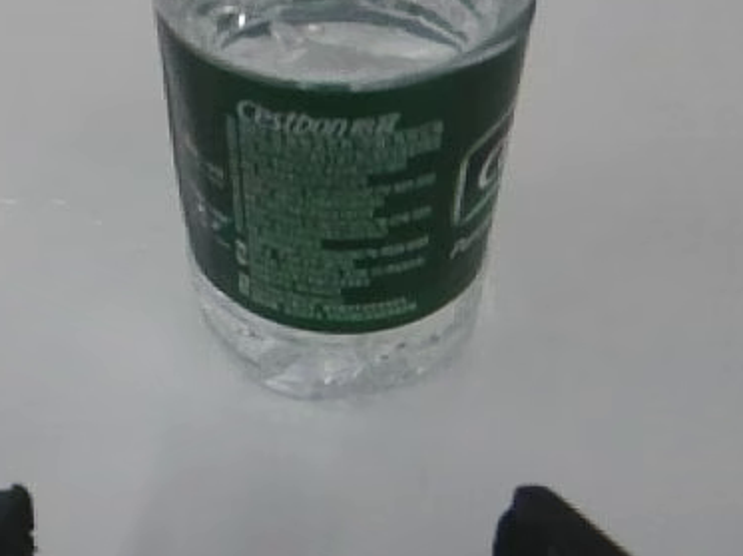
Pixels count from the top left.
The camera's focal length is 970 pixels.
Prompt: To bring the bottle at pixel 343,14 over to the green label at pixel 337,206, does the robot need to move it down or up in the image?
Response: down

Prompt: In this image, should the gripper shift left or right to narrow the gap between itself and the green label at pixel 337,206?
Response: right

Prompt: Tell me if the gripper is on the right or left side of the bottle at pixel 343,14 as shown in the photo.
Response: left

